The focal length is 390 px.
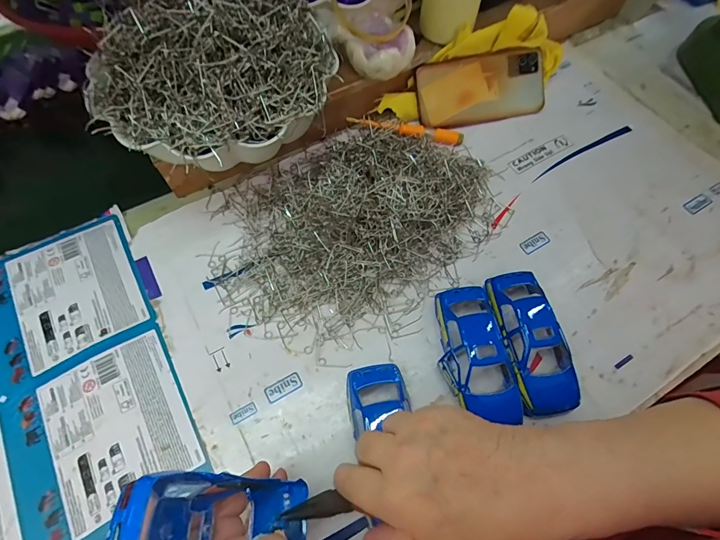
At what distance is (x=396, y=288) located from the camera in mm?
387

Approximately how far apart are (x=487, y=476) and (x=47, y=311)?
0.414 m

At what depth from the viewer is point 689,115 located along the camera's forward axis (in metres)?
0.492

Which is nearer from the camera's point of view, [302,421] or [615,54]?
[302,421]

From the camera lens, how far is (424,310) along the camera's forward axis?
0.383 metres

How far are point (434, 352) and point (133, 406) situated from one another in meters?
0.272

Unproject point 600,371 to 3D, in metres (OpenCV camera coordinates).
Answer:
(0.223, 0.095, 0.359)

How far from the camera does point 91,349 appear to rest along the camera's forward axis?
14.10 inches

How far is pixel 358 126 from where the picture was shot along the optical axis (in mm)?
481

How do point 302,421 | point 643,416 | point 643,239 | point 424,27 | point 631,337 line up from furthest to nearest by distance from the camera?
point 424,27, point 643,239, point 631,337, point 302,421, point 643,416

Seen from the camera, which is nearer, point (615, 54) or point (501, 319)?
point (501, 319)

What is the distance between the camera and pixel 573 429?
218 mm

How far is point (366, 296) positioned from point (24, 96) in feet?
1.573

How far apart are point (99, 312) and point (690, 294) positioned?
59.2 centimetres

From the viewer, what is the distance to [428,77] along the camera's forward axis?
1.526 ft

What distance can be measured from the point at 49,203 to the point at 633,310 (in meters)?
0.735

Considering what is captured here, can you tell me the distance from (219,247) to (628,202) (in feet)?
1.493

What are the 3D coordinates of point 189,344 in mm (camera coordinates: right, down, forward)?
(-160, 70, 363)

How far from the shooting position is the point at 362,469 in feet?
0.780

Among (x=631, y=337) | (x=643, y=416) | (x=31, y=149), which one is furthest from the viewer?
(x=31, y=149)

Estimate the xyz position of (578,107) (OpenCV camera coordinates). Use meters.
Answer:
(0.292, -0.217, 0.516)

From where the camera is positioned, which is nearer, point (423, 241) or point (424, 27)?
point (423, 241)

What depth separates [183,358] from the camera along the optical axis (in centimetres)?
35.8
